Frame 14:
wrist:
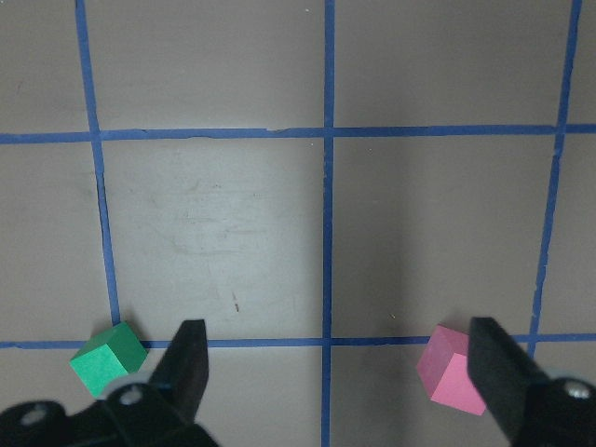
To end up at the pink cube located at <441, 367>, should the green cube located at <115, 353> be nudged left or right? right
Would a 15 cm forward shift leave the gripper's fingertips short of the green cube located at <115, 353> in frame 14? yep
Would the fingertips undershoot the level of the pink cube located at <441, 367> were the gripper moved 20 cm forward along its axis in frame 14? yep
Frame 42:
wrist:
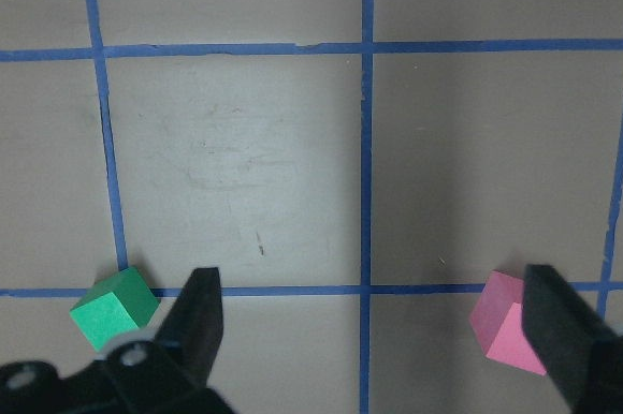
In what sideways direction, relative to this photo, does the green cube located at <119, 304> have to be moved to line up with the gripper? right
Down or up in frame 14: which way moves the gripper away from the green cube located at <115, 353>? up
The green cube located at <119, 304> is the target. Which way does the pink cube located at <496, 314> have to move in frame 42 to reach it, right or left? left
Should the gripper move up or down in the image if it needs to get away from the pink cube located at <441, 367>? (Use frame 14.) up
